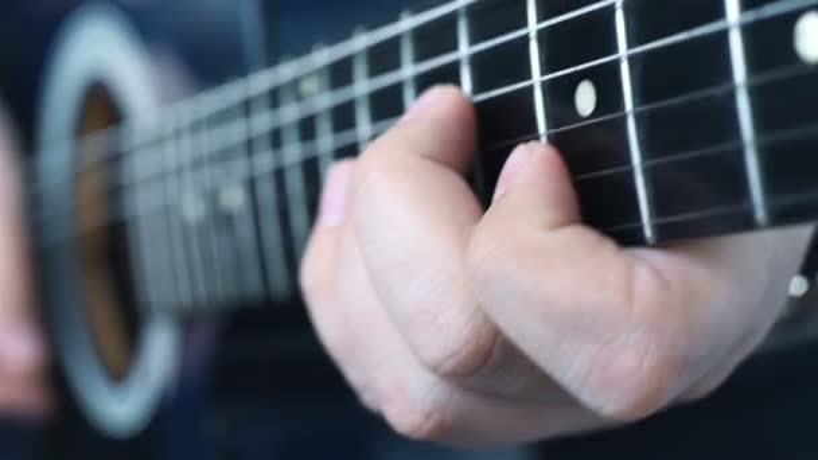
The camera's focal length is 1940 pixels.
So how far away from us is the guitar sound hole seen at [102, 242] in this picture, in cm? 64.3 centimeters.
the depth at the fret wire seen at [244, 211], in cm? 52.1 centimeters.
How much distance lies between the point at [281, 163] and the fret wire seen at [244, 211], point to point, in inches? 1.2 inches.
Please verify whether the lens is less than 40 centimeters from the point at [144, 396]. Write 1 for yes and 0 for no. 0
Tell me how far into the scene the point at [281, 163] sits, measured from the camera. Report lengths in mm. 495 millimeters.
